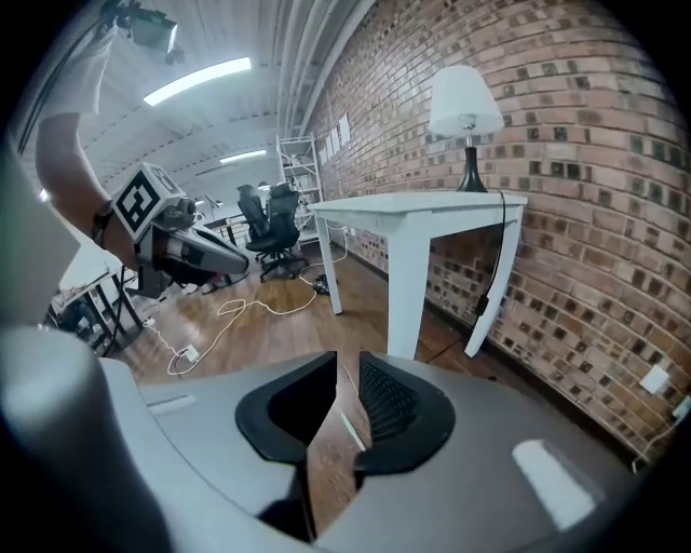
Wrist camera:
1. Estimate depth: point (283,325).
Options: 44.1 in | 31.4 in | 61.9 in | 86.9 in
44.1 in
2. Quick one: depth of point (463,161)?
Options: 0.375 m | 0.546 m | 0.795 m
0.546 m
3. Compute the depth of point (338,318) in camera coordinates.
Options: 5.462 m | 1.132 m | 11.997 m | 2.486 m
1.132 m
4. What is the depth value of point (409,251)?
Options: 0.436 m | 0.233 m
0.233 m
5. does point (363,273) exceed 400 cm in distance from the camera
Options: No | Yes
No
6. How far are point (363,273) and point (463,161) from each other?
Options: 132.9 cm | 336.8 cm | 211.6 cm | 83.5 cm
132.9 cm
